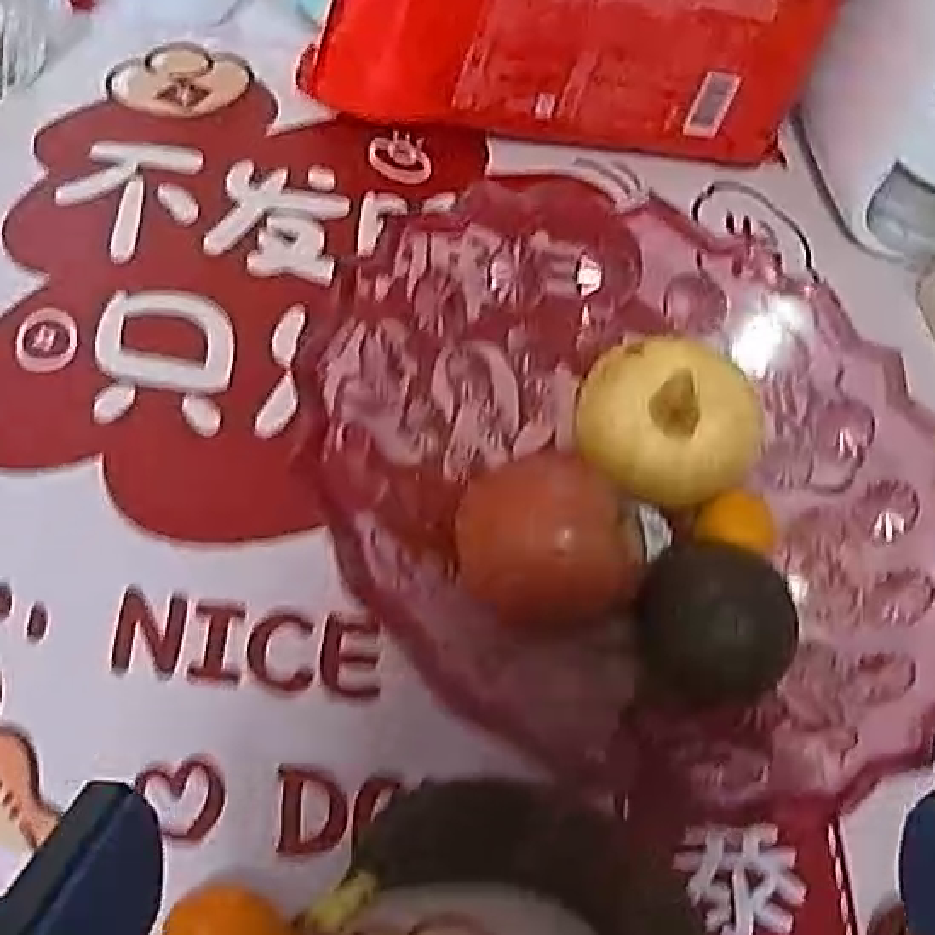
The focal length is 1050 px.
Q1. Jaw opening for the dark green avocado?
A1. About 5.4 centimeters

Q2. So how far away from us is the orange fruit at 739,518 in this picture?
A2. About 40.7 centimeters

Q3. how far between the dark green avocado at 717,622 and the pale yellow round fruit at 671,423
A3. About 8.9 centimeters

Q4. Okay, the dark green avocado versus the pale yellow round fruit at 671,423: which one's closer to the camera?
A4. The dark green avocado

